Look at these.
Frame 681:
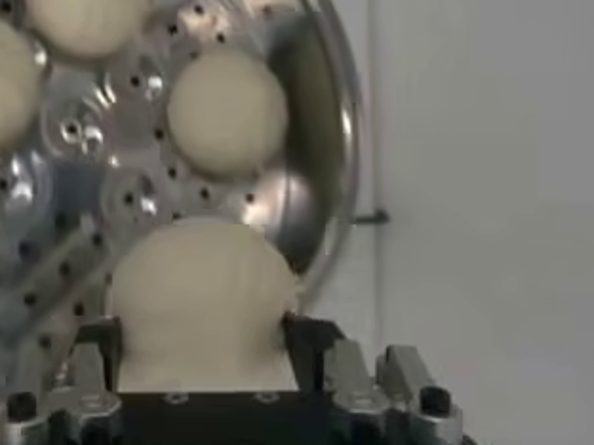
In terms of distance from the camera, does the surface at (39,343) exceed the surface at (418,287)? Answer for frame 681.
no

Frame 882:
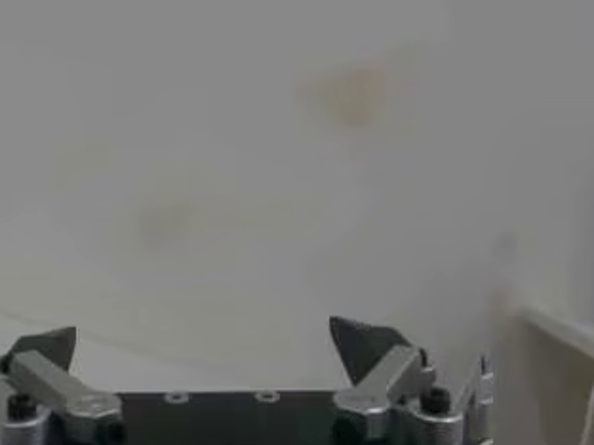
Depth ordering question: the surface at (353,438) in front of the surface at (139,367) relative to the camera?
yes

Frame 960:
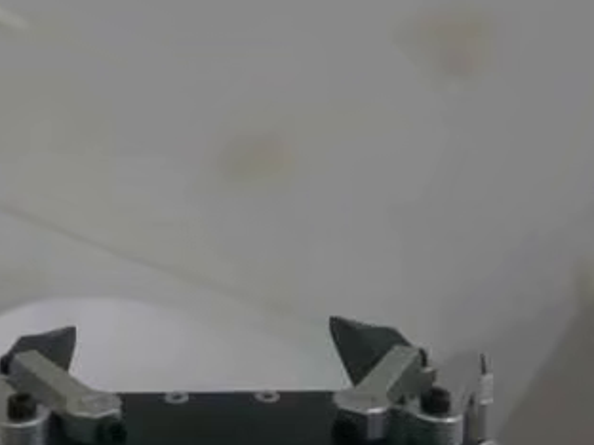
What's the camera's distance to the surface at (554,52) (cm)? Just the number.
65.7

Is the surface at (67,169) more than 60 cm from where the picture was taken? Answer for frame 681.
no

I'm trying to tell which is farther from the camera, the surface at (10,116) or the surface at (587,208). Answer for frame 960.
surface at (587,208)

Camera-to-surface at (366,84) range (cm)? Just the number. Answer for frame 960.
63.6

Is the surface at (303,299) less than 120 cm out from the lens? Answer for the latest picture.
yes

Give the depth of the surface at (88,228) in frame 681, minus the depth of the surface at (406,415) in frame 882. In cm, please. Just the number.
17.9

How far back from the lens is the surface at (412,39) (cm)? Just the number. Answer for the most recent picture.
63.4

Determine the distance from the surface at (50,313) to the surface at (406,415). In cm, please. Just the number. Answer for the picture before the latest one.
54.0

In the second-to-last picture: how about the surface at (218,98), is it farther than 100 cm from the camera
no

